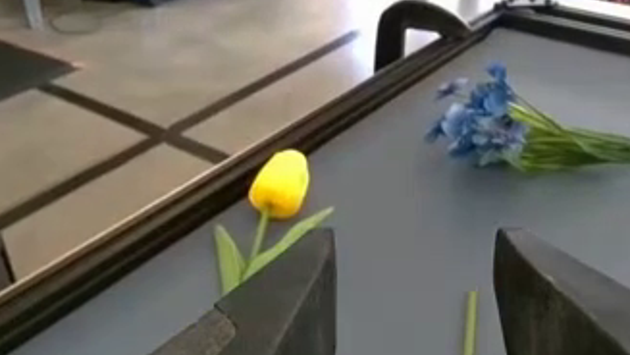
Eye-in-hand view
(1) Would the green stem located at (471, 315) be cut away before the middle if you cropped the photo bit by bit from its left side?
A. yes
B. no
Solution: B
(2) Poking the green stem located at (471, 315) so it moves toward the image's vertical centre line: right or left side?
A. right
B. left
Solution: A
